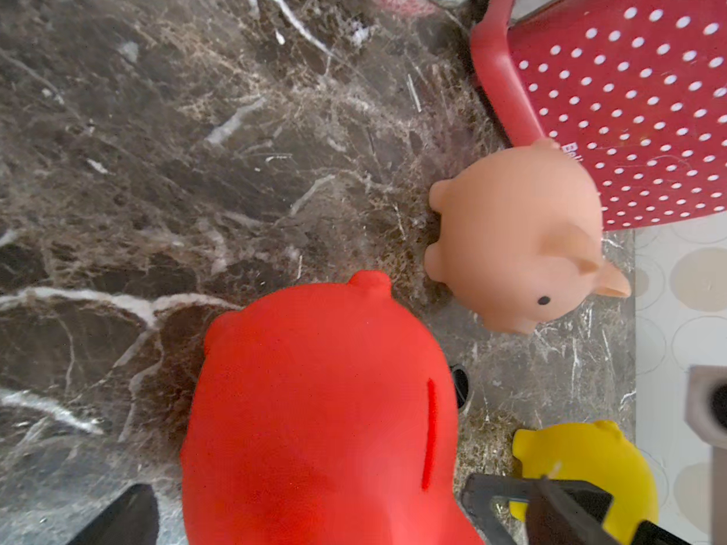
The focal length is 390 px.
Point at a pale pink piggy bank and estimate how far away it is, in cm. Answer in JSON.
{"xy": [517, 260], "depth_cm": 23.6}
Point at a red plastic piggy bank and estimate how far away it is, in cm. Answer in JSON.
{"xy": [323, 516], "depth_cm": 9.7}
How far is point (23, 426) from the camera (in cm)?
13.8
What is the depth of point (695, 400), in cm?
17.0
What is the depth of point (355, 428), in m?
0.110
